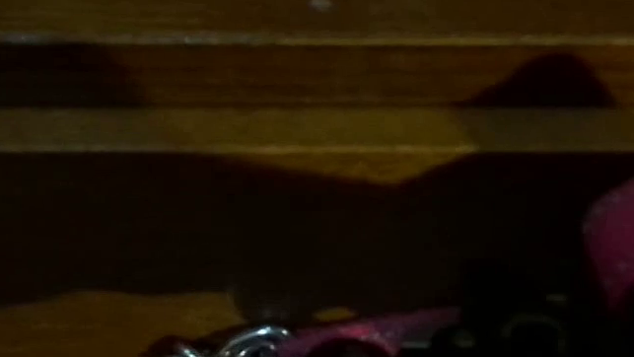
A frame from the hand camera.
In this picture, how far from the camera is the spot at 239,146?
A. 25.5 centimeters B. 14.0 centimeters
B.
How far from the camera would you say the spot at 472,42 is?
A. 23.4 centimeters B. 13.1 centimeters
B.
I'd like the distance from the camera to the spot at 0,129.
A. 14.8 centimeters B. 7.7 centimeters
A.
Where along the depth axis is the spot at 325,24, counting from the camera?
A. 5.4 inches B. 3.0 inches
A.
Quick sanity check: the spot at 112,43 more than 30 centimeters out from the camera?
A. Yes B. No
B.
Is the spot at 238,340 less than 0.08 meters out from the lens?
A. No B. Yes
A.
